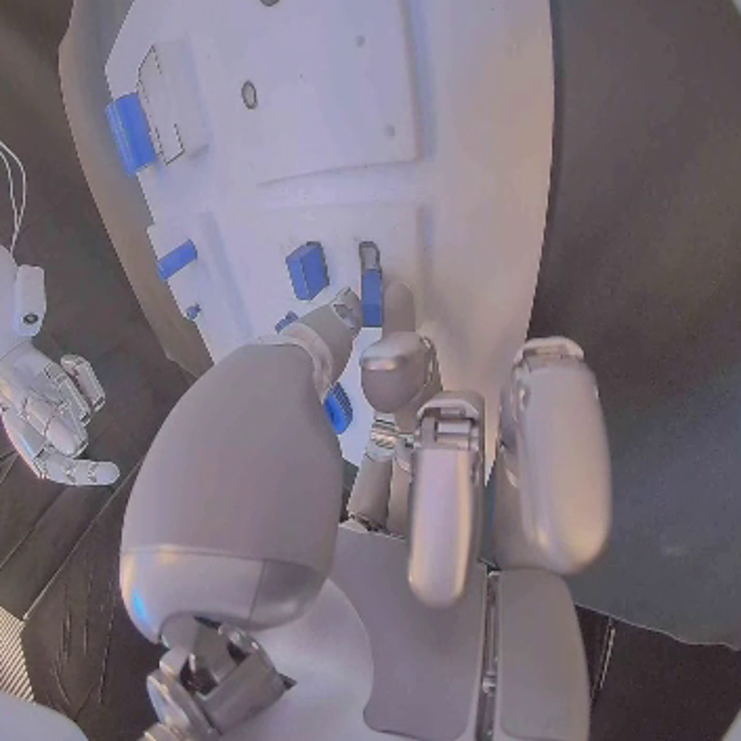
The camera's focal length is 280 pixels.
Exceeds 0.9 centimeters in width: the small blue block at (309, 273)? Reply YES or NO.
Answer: YES
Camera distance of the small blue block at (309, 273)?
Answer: The camera is 150 millimeters from the small blue block at (309, 273).
